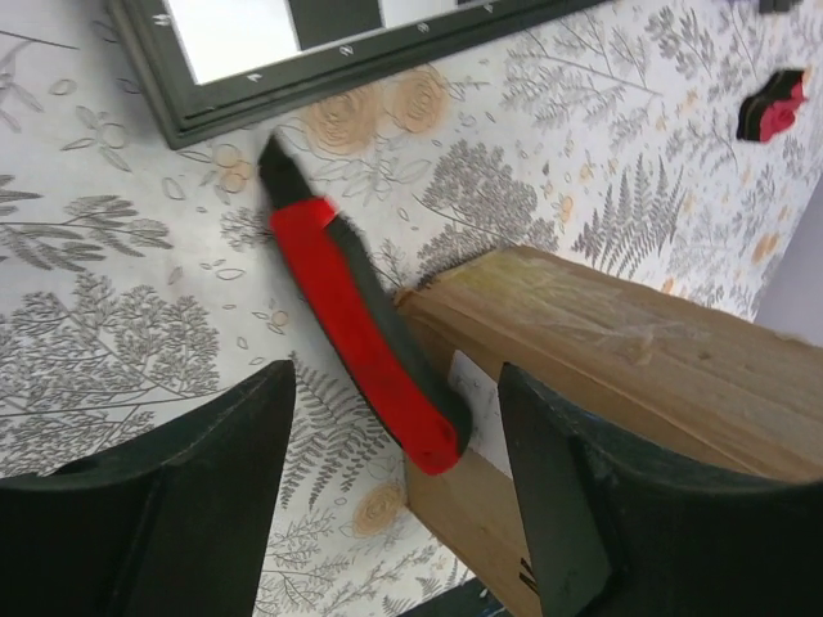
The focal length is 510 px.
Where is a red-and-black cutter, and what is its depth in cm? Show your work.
Pixel: (360, 334)
Edges: (259, 159), (455, 463)
Span in pixels = √((455 − 259)² + (463 − 159)²) = 362 px
Physical span ≈ 15.0 cm
Distance from the camera = focal length × physical span / span in pixels = 510 × 15.0 / 362 = 21.1 cm
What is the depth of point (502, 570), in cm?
25.5
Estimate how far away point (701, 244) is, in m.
0.485
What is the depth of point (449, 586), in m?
0.417
